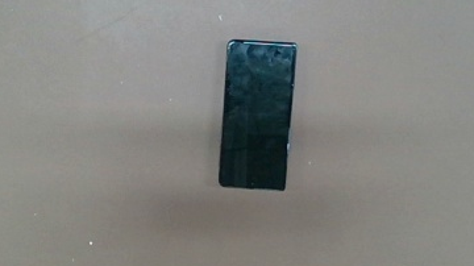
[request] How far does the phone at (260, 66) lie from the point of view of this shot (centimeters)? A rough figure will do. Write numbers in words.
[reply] Fifty-three centimetres.
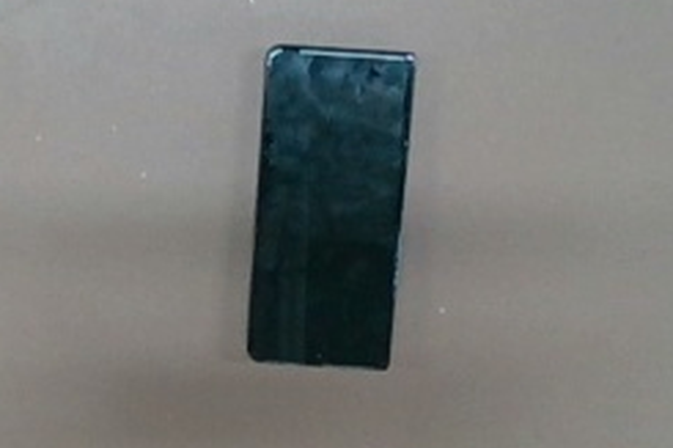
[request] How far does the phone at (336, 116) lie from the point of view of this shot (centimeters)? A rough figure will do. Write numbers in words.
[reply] Fifty-one centimetres.
